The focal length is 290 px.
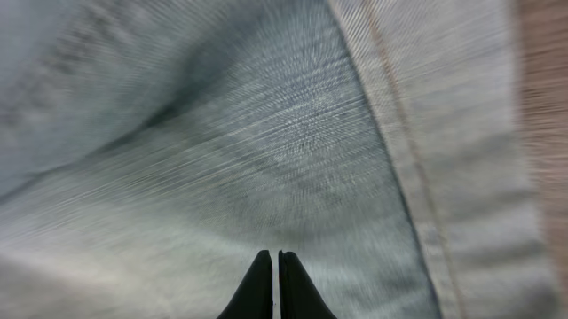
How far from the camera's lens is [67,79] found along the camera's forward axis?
105 millimetres

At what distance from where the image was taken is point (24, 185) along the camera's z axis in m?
0.13

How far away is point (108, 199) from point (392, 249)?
0.13m

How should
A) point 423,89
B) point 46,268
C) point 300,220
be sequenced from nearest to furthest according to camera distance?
point 423,89 < point 300,220 < point 46,268

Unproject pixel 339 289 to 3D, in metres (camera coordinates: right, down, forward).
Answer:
(0.027, 0.061, 0.134)

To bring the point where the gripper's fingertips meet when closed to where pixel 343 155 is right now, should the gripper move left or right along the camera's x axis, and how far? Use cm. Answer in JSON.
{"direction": "right", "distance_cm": 2.2}

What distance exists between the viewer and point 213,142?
0.353ft

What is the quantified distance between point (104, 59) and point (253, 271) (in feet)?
0.29

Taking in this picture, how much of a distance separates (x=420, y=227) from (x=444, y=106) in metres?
0.05

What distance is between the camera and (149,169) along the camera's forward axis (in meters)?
0.12

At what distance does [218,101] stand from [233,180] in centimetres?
3.2

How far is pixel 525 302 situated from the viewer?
120mm

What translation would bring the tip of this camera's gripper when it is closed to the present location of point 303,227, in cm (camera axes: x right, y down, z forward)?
(0.9, -0.6, 2.5)

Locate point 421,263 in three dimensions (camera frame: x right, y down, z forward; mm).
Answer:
(58, 44, 119)

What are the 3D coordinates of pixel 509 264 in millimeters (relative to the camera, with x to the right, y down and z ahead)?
(90, 42, 113)

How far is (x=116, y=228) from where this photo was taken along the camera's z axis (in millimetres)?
137

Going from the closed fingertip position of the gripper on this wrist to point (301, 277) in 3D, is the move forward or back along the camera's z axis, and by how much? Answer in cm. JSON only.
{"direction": "back", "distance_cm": 2.3}

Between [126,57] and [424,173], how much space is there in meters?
0.11

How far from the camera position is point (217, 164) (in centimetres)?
11.2

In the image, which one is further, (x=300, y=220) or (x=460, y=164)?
(x=300, y=220)

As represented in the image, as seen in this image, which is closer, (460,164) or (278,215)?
(460,164)

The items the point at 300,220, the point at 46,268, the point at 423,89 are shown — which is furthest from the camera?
the point at 46,268

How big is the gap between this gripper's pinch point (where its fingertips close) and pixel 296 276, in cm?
2.3

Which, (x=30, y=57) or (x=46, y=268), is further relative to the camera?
(x=46, y=268)

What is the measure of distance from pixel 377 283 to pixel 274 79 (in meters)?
0.10

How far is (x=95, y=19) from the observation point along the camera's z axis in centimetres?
9.3

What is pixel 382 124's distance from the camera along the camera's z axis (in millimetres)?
95
